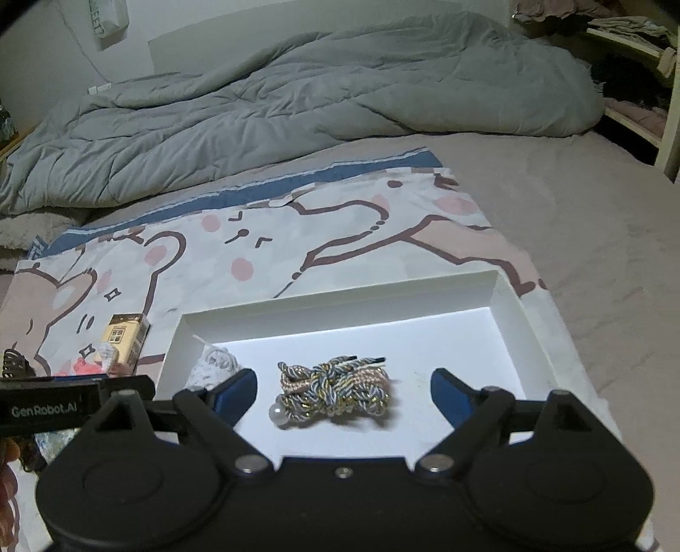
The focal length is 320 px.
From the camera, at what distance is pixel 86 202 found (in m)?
0.55

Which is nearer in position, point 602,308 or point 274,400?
point 274,400

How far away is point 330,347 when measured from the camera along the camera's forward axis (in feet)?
0.96

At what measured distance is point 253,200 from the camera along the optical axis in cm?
50.8

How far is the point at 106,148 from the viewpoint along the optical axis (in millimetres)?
559

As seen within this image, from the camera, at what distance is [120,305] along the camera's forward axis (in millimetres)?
365

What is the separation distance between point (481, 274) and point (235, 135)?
1.927ft

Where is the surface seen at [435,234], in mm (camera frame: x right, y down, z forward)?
(111, -76, 382)

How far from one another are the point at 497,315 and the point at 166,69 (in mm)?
1263

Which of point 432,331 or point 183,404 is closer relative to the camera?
point 183,404

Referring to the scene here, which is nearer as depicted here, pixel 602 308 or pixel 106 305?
pixel 602 308

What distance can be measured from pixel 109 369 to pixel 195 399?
0.29 metres

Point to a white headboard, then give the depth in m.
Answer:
(233,34), 0.755 m

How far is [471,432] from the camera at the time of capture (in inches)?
2.58

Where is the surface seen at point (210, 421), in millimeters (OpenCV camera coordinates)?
(-34, 32, 70)

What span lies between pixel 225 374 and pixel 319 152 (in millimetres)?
532

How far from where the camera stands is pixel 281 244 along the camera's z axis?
0.42m

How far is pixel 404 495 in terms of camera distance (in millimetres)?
47
